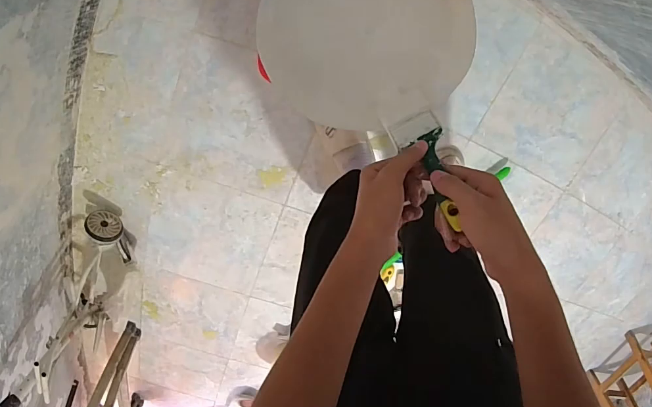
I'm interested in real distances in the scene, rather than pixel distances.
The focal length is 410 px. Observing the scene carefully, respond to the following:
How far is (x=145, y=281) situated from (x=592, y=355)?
2.06m

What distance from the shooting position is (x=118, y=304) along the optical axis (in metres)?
1.16

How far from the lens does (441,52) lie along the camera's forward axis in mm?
466

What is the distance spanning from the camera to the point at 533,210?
3.820 ft

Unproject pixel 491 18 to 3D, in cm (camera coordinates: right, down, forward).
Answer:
(39.3, -47.4, 87.1)

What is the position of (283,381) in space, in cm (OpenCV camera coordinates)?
(-4.4, 16.8, 35.8)

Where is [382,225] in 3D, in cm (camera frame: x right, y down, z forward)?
(5.7, 2.2, 41.1)

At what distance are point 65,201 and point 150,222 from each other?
0.30 metres

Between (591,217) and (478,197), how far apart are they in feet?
3.65

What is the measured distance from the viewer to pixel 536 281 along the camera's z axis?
1.066 feet

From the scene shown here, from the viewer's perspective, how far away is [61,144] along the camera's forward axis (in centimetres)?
94.5

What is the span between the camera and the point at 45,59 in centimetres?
70.8

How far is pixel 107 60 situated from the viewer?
0.92m

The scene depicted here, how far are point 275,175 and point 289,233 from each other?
187 millimetres

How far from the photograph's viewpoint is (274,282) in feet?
4.31

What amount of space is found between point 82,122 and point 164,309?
0.74 m

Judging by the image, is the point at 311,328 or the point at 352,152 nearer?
the point at 311,328

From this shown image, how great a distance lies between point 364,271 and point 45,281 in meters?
1.14

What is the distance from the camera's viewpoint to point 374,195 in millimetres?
411
